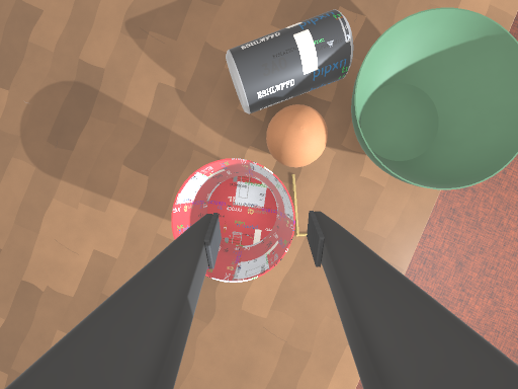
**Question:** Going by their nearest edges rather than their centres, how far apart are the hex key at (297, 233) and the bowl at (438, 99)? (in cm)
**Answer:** 8

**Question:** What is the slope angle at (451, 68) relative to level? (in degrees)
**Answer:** 57

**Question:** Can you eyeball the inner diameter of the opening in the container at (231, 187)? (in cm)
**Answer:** 10

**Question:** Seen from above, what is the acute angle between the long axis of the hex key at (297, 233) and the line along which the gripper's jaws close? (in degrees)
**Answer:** 87

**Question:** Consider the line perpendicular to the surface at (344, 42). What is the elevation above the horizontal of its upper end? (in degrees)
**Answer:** 66

